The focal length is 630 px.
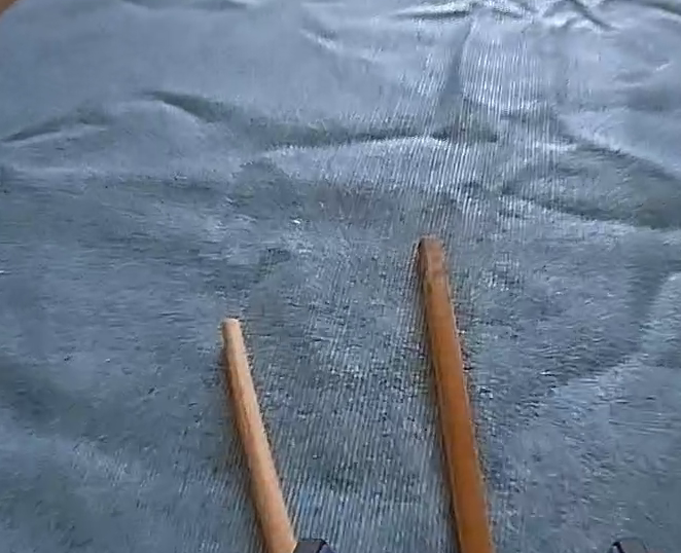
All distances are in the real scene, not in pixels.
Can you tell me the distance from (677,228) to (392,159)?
0.098 meters

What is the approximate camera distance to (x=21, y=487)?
0.495 feet

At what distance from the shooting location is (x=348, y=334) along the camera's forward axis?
6.70 inches

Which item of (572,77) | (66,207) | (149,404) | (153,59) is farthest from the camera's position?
(153,59)

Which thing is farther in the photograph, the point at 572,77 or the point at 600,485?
the point at 572,77

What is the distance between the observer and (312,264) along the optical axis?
0.186 meters

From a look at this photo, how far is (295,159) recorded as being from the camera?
214mm

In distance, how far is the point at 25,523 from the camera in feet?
0.474

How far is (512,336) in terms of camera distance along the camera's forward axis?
16.5 cm

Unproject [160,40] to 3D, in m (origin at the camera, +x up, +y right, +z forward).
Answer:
(0.113, -0.088, 0.278)

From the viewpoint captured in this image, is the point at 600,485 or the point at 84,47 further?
the point at 84,47

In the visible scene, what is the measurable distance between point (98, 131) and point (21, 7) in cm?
18.4

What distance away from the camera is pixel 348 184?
20.5 centimetres

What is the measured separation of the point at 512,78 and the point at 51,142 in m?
0.187

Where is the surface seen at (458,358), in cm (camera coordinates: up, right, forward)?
(-2.1, 3.1, 16.2)

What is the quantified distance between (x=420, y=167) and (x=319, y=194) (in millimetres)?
35

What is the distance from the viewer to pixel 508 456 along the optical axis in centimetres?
14.5

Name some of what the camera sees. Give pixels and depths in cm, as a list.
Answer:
- paler chopstick (273, 485): 14.4 cm
